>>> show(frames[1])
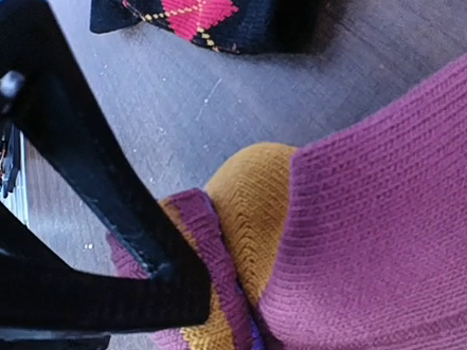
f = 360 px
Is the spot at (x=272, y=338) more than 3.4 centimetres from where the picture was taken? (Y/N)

Y

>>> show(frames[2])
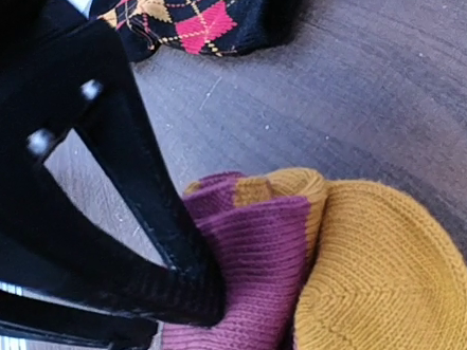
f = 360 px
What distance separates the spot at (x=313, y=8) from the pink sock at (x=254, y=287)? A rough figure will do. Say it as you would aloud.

eleven centimetres

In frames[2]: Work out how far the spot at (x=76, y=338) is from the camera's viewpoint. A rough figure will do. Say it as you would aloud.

eight centimetres

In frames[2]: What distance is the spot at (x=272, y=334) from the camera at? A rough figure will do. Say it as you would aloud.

eight centimetres

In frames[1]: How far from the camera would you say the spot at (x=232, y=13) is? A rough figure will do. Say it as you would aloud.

eleven centimetres

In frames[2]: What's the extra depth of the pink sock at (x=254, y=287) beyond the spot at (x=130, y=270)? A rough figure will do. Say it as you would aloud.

two centimetres

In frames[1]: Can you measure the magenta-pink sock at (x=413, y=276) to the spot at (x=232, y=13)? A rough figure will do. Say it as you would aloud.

ten centimetres

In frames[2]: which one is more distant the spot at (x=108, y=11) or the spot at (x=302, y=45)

the spot at (x=108, y=11)

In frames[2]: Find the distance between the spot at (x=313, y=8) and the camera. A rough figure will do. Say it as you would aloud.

thirteen centimetres

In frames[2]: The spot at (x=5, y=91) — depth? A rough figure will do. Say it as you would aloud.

four centimetres

